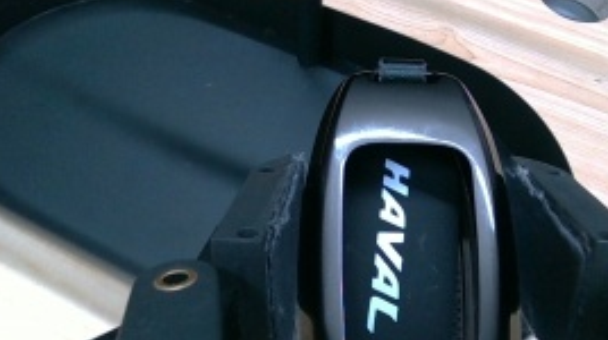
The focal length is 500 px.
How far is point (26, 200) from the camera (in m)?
0.21
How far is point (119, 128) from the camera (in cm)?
23.1
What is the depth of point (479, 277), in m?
0.08
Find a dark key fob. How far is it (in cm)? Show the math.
Pixel: (407, 264)
Edge pixels: (300, 255), (513, 255)
Apparent span = 513 - 300 = 213 px
Physical span ≈ 3.8 cm
Depth = focal length · physical span / apparent span = 500 · 3.8 / 213 = 8.9 cm
